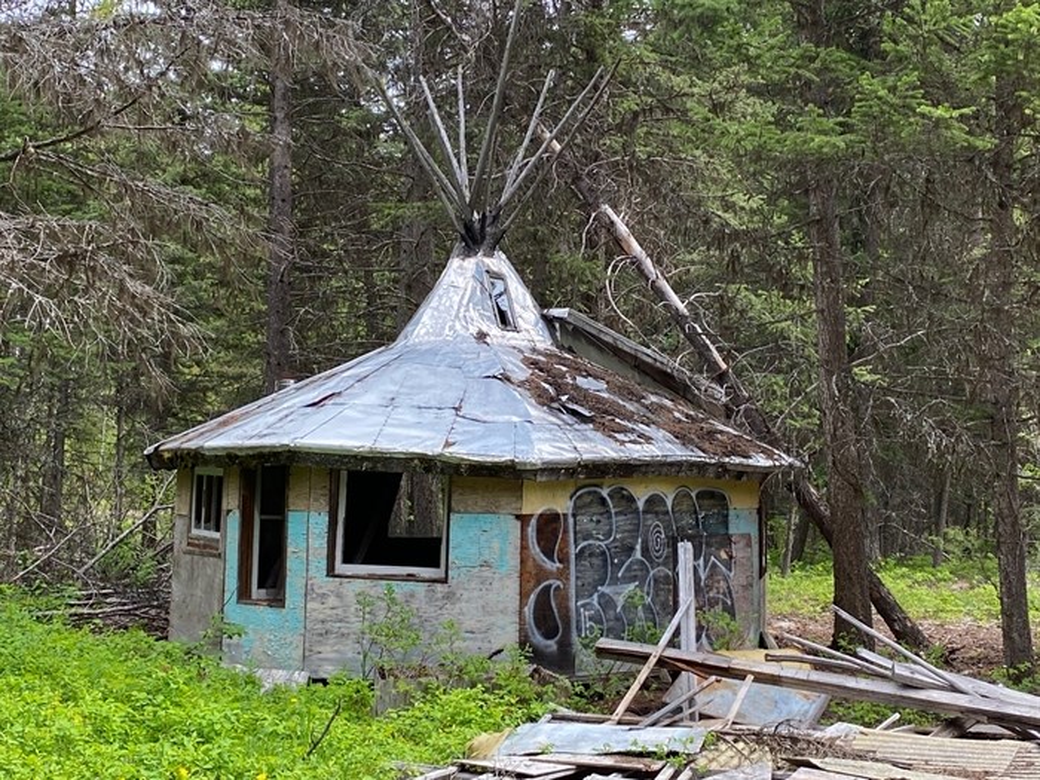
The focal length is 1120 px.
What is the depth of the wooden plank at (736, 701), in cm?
773.0
